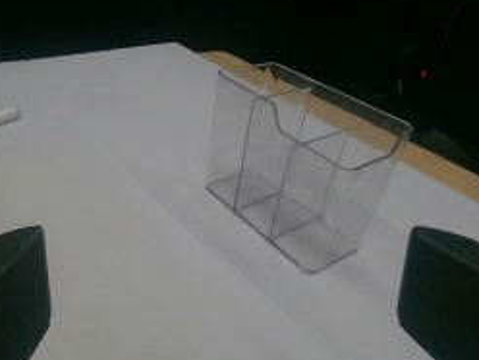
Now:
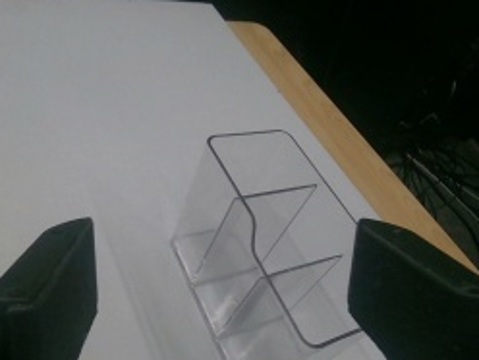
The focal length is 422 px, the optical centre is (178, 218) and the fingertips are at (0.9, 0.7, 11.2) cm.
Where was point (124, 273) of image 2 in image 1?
[176, 214]
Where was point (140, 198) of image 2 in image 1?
[169, 167]
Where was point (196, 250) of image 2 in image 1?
[228, 189]
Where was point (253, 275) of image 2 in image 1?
[287, 153]
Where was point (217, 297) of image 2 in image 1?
[259, 214]
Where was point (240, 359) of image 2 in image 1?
[295, 248]
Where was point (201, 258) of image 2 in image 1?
[235, 193]
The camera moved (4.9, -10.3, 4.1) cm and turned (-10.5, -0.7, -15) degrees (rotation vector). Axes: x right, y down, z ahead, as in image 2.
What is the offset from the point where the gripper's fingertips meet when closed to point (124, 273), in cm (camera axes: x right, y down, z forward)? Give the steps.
In image 1: (176, 214)
Lens distortion: small
With the camera's turn undone = (176, 214) rotated by (10.5, 0.7, 15) degrees = (192, 137)
Shift in y = 137 - 273 = -136 px
Pixels from centre = 137 - 218 = -81 px
Depth = (focal length · move down - pixels from centre · move ahead) / shift = (422 · (-10.3) - (-81) · 4.1) / (-136) = (-4346.6 - (-332.1)) / (-136) = -4014.5 / (-136) = 29.5 cm
Right of the camera = (x - centre x) · depth / focal length = (124 - 178) · 29.5 / 422 = -3.8 cm
Down from the camera = (y - centre y) · depth / focal length = (273 - 218) · 29.5 / 422 = 3.8 cm
From the fingertips = (right, down, depth) - fingertips = (-3.8, 3.8, 29.5) - (0.9, 0.7, 11.2) = (-4.7, 3.1, 18.3) cm
Between the fingers? no
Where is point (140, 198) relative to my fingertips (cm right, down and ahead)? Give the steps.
In image 1: (169, 167)
Lens distortion: small
With the camera's turn undone = (169, 167) rotated by (10.5, 0.7, 15) degrees = (198, 87)
Shift in y = 87 - 198 = -111 px
Pixels from centre = 87 - 218 = -131 px
Depth = (focal length · move down - pixels from centre · move ahead) / shift = (422 · (-10.3) - (-131) · 4.1) / (-111) = (-4346.6 - (-537.1)) / (-111) = -3809.5 / (-111) = 34.3 cm
Right of the camera = (x - centre x) · depth / focal length = (140 - 178) · 34.3 / 422 = -3.1 cm
Down from the camera = (y - centre y) · depth / focal length = (198 - 218) · 34.3 / 422 = -1.6 cm
From the fingertips = (right, down, depth) - fingertips = (-3.1, -1.6, 34.3) - (0.9, 0.7, 11.2) = (-4.0, -2.3, 23.1) cm
Between the fingers? no
